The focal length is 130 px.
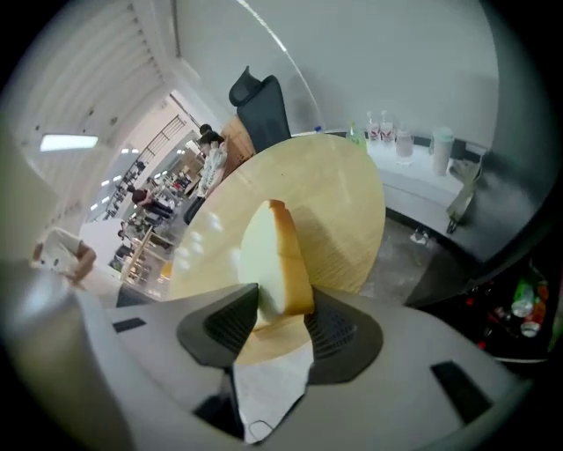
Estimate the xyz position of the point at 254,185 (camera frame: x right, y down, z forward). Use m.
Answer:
(-0.065, -0.097, 0.349)

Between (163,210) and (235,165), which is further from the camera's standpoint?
(163,210)

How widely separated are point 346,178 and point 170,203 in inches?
211.96

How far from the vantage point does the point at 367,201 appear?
0.486 feet

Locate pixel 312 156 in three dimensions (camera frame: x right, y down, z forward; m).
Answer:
(0.074, -0.141, 0.269)

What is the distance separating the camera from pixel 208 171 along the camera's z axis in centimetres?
138.5

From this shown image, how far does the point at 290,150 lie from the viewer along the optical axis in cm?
34.6

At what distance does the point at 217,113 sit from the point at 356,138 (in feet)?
7.305

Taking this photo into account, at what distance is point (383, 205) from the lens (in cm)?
13.2

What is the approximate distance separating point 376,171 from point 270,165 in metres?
0.276

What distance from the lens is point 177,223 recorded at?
3.468 m

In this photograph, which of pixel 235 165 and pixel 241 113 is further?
pixel 235 165

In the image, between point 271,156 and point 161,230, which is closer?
point 271,156

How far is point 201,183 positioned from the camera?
137.6 cm

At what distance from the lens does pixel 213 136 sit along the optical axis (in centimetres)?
125.1

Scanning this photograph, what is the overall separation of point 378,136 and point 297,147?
594 millimetres

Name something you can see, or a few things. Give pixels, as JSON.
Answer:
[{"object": "bread", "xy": [276, 263]}]

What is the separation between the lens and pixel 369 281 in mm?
614
